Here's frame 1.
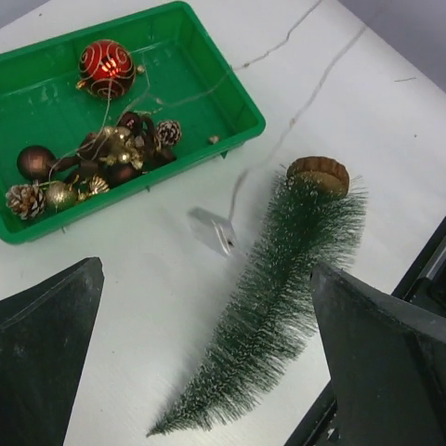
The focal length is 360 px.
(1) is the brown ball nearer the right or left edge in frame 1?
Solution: left
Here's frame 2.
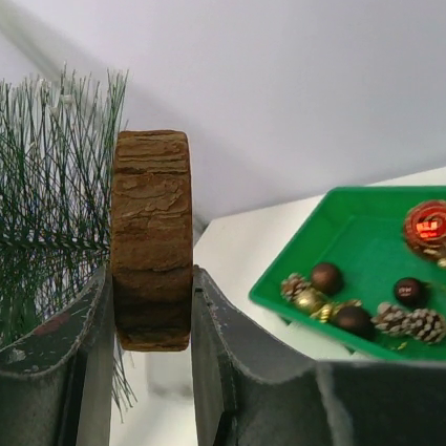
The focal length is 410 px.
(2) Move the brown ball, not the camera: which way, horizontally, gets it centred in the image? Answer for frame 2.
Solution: left
